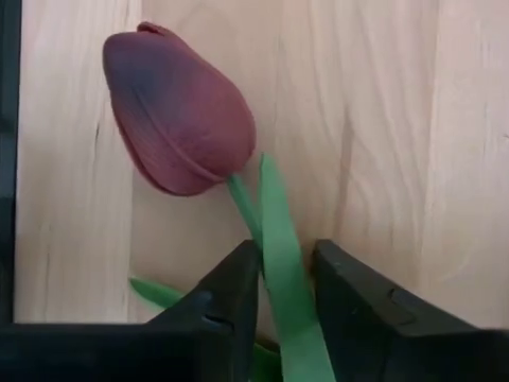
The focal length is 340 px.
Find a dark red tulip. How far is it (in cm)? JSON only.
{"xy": [182, 113], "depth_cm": 8.2}
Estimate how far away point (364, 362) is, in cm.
6.8
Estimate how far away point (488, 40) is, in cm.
9.1
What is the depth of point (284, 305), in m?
0.090
